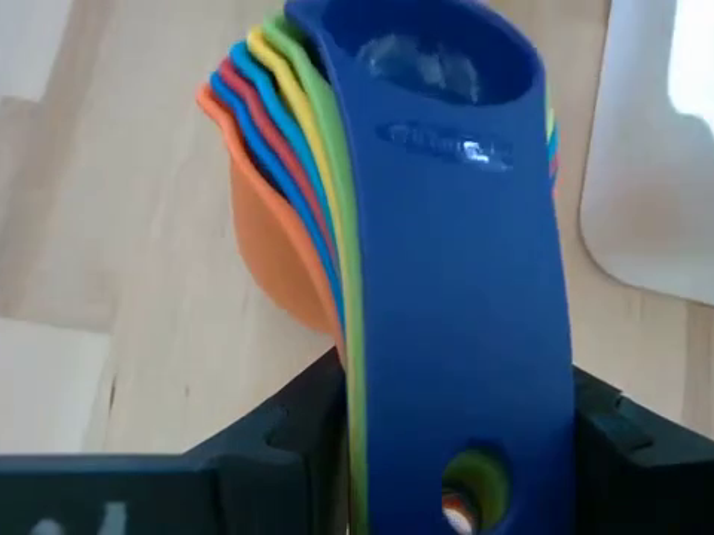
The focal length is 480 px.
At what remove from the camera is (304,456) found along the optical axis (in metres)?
0.057

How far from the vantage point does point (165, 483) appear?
36mm

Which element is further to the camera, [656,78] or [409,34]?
[656,78]

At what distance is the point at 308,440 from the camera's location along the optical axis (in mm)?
61

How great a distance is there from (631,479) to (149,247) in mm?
169

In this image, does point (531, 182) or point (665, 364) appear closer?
point (531, 182)

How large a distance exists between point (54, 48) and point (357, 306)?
196 millimetres

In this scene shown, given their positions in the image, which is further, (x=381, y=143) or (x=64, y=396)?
(x=64, y=396)

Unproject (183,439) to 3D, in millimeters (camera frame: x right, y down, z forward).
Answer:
(-59, 59, 167)

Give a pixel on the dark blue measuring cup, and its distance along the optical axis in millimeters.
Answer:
(455,223), 75 millimeters

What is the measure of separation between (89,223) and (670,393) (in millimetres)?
224

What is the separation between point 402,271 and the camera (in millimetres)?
72

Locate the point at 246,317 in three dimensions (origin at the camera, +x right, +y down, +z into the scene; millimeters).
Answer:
(-39, 18, 176)

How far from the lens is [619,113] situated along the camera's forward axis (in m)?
0.169

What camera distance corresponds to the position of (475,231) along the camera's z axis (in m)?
0.075

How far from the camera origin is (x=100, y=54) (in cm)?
19.7

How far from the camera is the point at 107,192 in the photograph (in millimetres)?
185

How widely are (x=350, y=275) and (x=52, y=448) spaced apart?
15.0 cm
